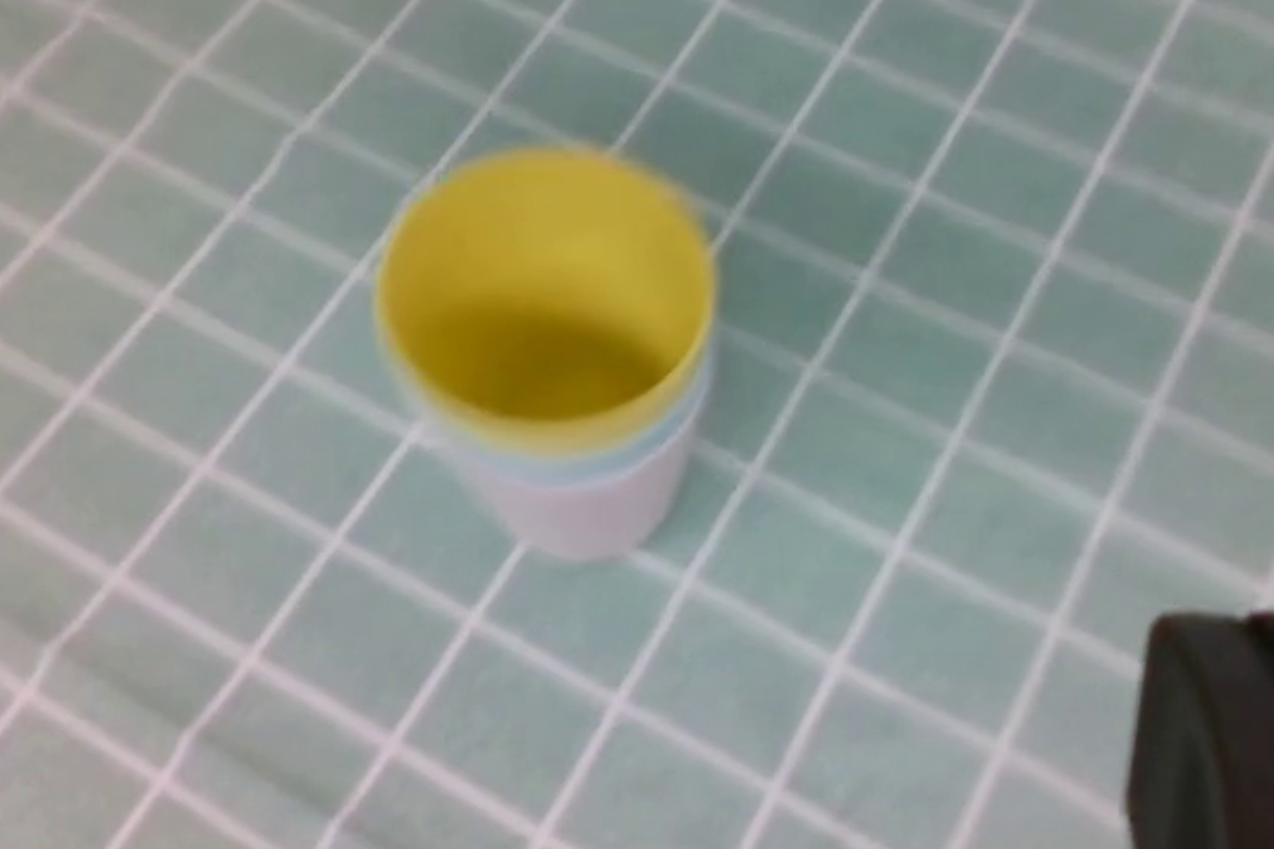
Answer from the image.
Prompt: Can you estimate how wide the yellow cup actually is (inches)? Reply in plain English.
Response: Somewhere near 3.0 inches.

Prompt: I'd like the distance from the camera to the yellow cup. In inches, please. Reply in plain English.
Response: 14.9 inches from the camera.

